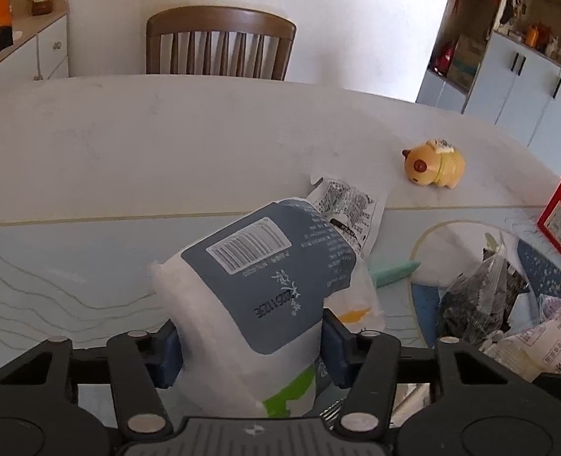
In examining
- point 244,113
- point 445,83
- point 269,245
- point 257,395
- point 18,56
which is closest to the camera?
point 257,395

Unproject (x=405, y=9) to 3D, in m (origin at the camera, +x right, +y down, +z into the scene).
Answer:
(0.455, -0.764, 1.063)

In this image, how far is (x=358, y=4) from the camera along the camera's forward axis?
3.353 feet

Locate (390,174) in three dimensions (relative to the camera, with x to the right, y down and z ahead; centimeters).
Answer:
(11.5, -5.5, 36.5)

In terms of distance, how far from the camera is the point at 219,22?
2.903 ft

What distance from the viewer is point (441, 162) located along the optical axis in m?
0.333

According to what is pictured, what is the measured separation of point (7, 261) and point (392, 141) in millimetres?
424

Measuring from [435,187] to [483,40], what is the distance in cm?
266.7

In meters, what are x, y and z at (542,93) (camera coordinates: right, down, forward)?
(1.663, -0.829, 1.724)

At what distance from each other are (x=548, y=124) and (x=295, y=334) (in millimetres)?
2400

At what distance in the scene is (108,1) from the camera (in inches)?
31.63

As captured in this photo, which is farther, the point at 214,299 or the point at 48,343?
the point at 214,299

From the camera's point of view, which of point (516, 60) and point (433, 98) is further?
point (433, 98)

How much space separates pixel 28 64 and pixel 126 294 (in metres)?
0.645

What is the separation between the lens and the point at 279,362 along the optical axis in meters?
0.122

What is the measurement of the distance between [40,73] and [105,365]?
0.814 metres

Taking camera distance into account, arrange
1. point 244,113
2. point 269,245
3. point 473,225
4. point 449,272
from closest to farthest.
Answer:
point 269,245
point 449,272
point 473,225
point 244,113

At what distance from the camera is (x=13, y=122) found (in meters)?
0.307

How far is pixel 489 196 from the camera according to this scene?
0.391m

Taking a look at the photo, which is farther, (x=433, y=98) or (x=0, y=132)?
(x=433, y=98)

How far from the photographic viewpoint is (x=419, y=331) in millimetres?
218

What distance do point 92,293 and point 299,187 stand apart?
19.0 cm

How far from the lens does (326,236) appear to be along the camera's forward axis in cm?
16.4
